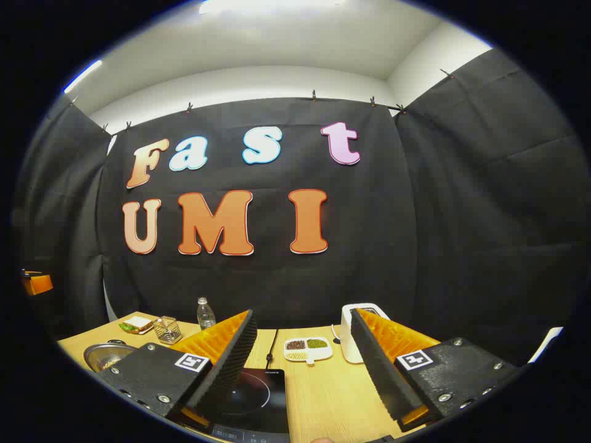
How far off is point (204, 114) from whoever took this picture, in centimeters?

93.2 centimeters

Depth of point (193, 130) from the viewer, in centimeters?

91.8 centimeters

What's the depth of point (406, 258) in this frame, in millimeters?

880 millimeters

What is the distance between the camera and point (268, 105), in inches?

38.6 inches

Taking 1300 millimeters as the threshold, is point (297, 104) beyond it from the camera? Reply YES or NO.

NO

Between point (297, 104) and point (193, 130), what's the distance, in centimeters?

63.9 centimeters

